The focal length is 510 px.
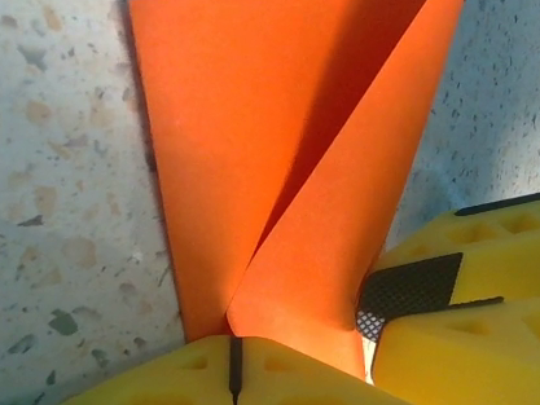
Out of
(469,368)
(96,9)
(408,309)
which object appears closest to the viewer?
(96,9)

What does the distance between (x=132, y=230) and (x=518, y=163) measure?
0.17 meters

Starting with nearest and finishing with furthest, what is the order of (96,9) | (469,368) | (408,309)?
1. (96,9)
2. (469,368)
3. (408,309)

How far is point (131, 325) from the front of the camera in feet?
0.26

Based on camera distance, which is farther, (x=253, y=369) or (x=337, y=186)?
(x=337, y=186)

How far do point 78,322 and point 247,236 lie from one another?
0.106 ft

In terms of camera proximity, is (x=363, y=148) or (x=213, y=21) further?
(x=363, y=148)

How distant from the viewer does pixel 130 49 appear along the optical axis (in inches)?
2.65

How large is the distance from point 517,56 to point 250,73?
12.9 centimetres

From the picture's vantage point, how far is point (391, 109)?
105 mm

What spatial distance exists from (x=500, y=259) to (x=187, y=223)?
0.235ft

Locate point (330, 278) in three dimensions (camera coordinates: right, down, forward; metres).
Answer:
(0.012, 0.016, 0.107)

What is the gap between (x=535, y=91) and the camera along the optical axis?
0.633 ft

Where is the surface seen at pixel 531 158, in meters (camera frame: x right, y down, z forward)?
(0.104, -0.018, 0.209)

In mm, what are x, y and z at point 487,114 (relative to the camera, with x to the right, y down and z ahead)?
(69, -28, 165)

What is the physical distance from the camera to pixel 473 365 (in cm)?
8.3

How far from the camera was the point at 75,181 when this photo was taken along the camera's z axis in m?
0.07

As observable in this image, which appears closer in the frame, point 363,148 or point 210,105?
point 210,105

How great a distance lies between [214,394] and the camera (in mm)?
70

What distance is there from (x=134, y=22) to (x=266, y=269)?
5.0 cm

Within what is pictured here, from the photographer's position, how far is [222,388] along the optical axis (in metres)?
0.07

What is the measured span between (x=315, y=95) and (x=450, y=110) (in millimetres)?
67

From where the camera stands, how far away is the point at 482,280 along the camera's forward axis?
0.12 metres
